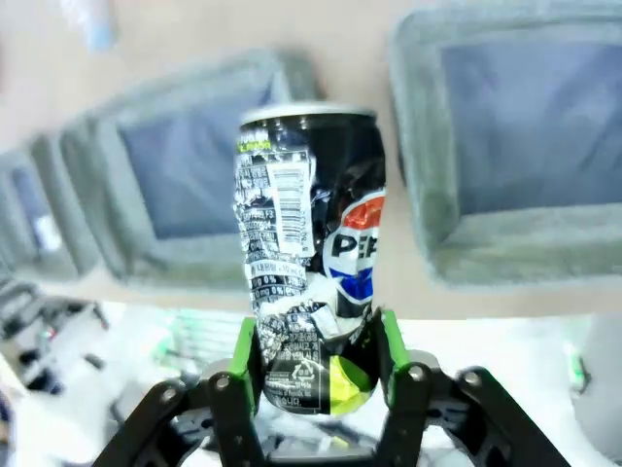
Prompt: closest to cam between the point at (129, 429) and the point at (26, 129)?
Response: the point at (129, 429)

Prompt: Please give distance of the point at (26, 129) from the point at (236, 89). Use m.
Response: 0.419 metres

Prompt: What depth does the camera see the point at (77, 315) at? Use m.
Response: 2.110 metres

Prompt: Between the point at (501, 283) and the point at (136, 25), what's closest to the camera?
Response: the point at (501, 283)

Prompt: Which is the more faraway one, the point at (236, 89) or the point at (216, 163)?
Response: the point at (216, 163)

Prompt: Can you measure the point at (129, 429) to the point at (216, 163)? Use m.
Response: 0.317 metres

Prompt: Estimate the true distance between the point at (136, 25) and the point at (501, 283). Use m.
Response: 0.450 metres

